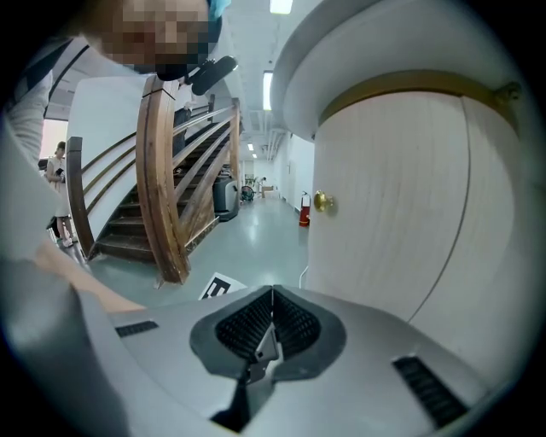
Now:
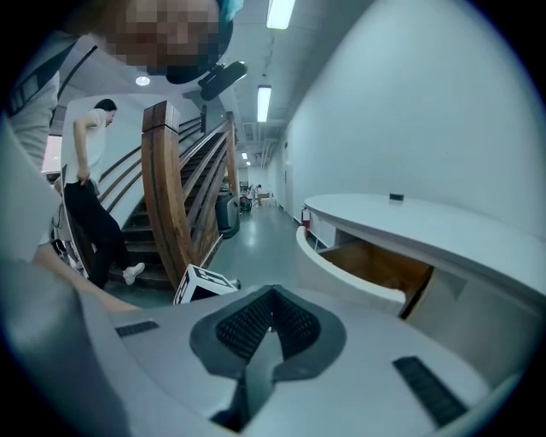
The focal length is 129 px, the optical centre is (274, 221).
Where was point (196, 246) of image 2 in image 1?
[186, 219]
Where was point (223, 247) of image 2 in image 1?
[218, 228]
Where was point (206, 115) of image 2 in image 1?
[213, 104]
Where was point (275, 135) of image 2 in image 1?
[281, 125]
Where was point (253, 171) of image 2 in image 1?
[259, 165]
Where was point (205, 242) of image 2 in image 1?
[197, 219]
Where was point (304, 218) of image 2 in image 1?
[303, 204]
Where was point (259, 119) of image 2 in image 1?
[265, 107]
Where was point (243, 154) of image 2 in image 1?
[249, 146]
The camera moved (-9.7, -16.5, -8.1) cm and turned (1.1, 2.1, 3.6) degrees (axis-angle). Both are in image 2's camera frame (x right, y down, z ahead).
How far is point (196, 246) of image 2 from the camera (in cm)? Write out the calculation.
Match in image 1: (186, 219)
Lens distortion: too large to triangulate
Depth ≈ 105.4 cm
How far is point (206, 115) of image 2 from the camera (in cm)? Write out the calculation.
Match in image 1: (213, 104)
Lens distortion: too large to triangulate
Depth ≈ 308.1 cm
